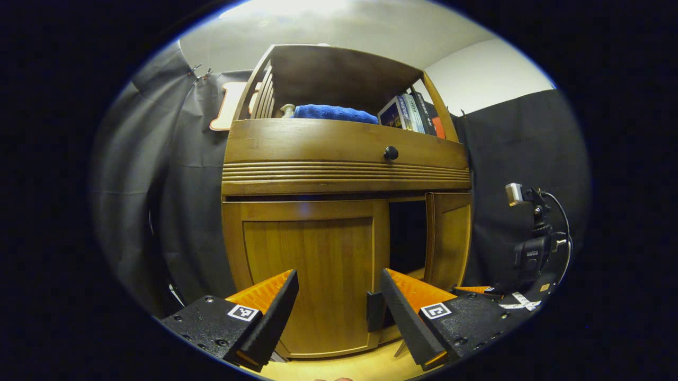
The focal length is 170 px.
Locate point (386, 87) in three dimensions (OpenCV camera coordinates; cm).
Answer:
(19.8, -51.0, 56.2)

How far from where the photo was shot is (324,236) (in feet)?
0.830

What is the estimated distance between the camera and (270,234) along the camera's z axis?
0.230 m

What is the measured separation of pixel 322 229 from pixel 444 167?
304 millimetres

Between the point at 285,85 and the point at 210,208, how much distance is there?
62.4 centimetres

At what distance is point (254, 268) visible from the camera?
8.51 inches

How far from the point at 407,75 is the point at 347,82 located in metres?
0.246

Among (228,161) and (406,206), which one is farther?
(406,206)

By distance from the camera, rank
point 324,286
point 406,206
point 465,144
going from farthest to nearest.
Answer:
point 465,144, point 406,206, point 324,286

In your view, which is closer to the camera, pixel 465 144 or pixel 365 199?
pixel 365 199

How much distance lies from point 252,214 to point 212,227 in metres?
0.452

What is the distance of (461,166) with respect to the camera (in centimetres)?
34.7

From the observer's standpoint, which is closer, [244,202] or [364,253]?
[244,202]

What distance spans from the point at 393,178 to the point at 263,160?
218 millimetres

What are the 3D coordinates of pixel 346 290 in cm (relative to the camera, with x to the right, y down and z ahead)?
(1.2, 19.6, 25.5)

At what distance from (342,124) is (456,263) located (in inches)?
18.22

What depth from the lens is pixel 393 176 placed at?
287 mm

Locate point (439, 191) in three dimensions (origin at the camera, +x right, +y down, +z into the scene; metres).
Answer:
(0.219, -0.005, 0.323)

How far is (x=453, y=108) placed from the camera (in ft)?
3.537

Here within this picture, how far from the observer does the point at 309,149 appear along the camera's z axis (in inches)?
10.05

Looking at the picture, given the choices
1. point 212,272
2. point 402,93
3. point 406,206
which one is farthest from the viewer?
point 402,93

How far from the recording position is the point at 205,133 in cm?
51.6

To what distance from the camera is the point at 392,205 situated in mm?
290
